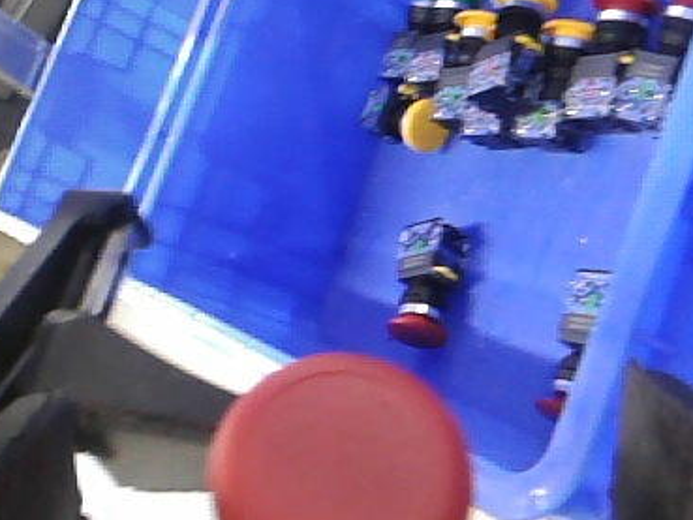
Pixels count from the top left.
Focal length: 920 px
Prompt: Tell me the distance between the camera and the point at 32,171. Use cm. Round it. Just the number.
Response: 104

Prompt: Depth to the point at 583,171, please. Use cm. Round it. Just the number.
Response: 55

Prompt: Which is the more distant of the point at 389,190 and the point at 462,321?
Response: point at 389,190

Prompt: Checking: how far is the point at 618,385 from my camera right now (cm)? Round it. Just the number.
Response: 28

